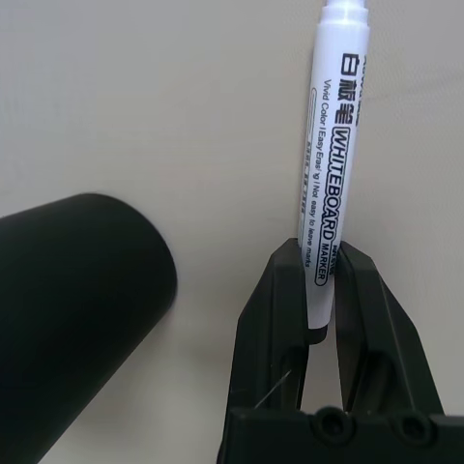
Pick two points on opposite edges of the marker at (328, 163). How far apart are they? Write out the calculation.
Physical size ≈ 1.4 cm
Endpoints: (304, 161), (351, 166)
Size in the image = √((351 − 304)² + (166 − 161)²) = 47 px
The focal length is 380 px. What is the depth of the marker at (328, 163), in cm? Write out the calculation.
Depth = focal length × physical size ÷ size in the image = 380 × 1.4 ÷ 47 = 11.3 cm
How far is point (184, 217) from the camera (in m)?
0.144
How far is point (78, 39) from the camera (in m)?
0.129
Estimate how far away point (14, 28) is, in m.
0.134
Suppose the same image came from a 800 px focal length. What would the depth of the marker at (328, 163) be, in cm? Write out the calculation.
Depth = focal length × physical size ÷ size in the image = 800 × 1.4 ÷ 47 = 23.8 cm
